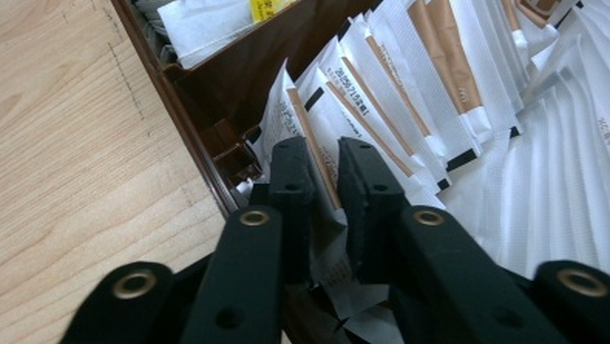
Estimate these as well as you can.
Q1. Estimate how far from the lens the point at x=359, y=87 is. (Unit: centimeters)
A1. It's about 11 cm away.

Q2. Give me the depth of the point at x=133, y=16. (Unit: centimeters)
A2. Roughly 11 cm from the viewpoint.

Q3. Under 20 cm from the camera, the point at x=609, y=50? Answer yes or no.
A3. Yes.

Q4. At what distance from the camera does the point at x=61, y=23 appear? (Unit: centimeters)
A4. Somewhere near 21 cm.

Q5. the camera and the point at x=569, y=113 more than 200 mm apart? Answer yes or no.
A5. No.

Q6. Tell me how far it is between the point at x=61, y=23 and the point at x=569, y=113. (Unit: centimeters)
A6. approx 27 cm

